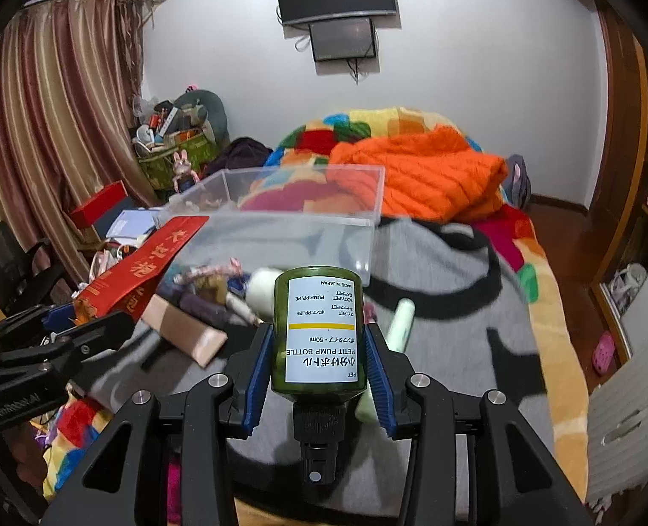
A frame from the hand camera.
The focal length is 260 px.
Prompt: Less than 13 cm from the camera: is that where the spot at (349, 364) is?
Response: Yes

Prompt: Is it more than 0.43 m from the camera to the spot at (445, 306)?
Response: No

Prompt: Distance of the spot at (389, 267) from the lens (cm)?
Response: Approximately 27.5 cm.

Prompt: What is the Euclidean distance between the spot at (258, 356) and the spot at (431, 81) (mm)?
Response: Just about 1864 mm.

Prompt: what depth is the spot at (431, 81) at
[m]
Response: That's 1.301 m.

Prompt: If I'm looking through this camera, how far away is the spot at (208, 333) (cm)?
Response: 19.8 cm.

